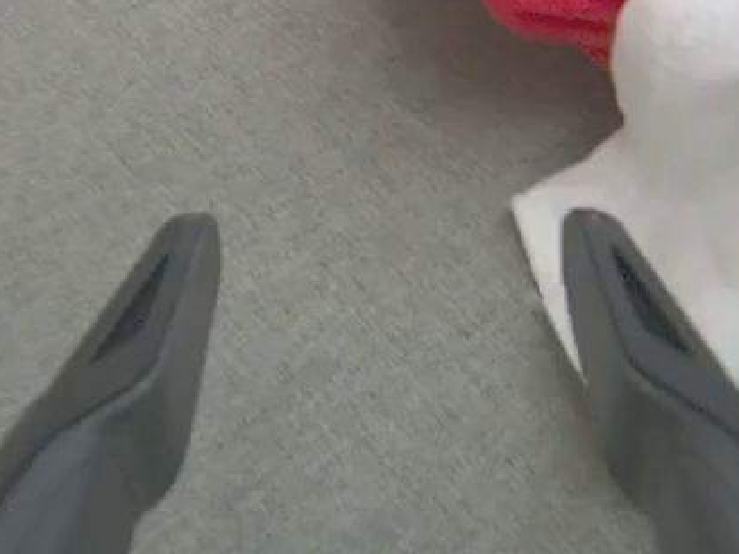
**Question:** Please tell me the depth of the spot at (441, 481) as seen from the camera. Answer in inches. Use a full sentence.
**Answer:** The estimated depth of the spot at (441, 481) from the camera is 6.2 in.

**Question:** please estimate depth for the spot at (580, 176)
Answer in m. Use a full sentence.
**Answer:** The z-distance from the camera to the spot at (580, 176) is 0.181 m.

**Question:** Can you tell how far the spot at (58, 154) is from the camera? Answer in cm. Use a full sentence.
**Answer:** The spot at (58, 154) appears at a camera distance of 18.4 cm.

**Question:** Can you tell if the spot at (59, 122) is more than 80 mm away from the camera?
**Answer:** Yes

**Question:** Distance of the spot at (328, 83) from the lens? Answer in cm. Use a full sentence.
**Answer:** Measured from the camera, the spot at (328, 83) is 19.9 cm away.

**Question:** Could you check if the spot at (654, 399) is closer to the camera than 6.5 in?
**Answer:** Yes

